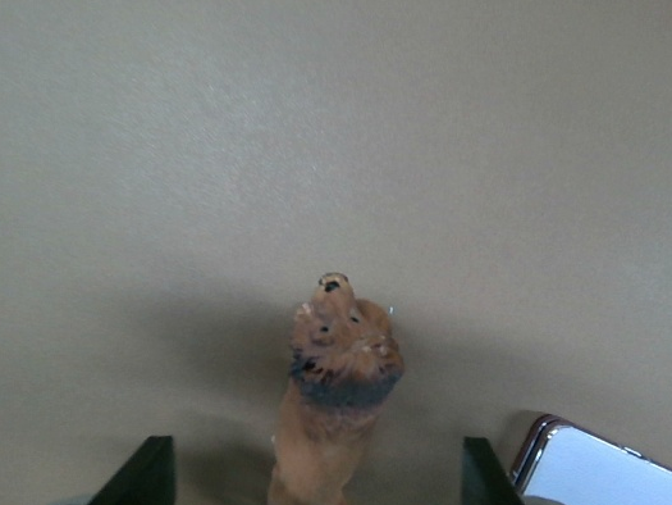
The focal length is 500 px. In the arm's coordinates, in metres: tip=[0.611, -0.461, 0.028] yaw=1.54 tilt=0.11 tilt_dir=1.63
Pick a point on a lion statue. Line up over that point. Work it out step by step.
Lion statue: pixel (328, 441)
Where the gripper would land: (319, 449)
Error right in the image ≈ 0.002 m
Error up in the image ≈ 0.011 m
Image right, in the arm's axes = (cos(yaw), sin(yaw)) = (cos(1.54), sin(1.54)) = (0.031, 1.000)
Image up, in the arm's axes = (-sin(yaw), cos(yaw)) = (-1.000, 0.031)
Move = error right · image right + error up · image up = 0.002 · (0.031, 1.000) + 0.011 · (-1.000, 0.031) = (-0.011, 0.002) m
Goal = tip + move = (0.611, -0.461) + (-0.011, 0.002) = (0.600, -0.459) m
Length of the move = √((-0.011)² + 0.002²) = 0.011 m
Lined up to begin with (within 0.02 m)? 0.011 < 0.02, so yes
